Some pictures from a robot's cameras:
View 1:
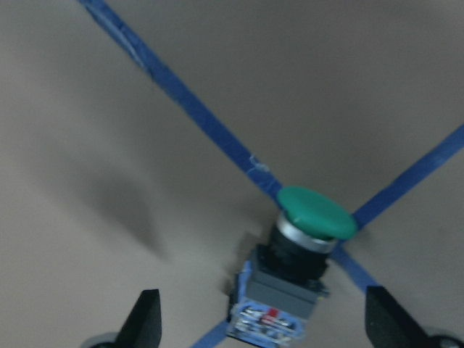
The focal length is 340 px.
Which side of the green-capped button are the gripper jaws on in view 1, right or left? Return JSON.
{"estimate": "left"}
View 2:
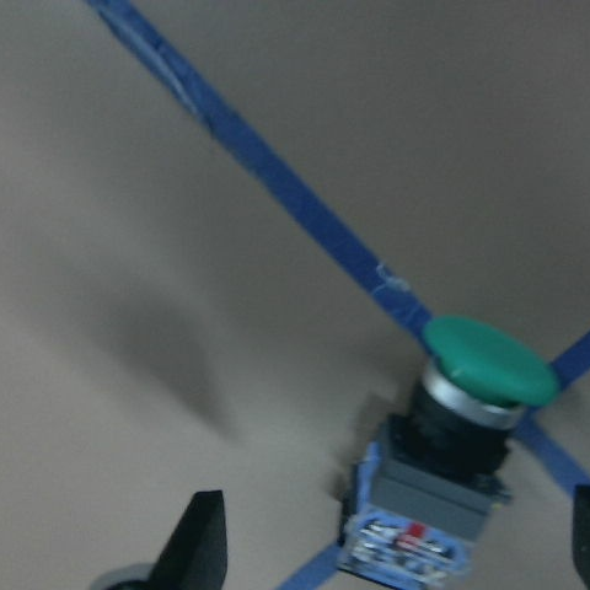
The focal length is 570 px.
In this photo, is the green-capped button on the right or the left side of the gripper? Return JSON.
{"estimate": "right"}
